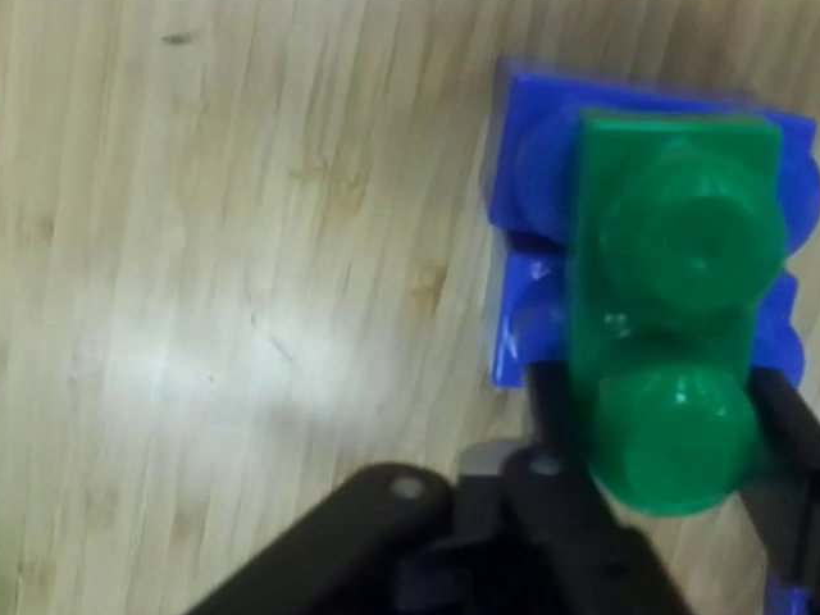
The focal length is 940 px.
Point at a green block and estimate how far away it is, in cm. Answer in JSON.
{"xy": [680, 310], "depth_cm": 14.4}
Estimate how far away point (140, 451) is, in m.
0.247
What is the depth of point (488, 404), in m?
0.249
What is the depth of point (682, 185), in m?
0.138
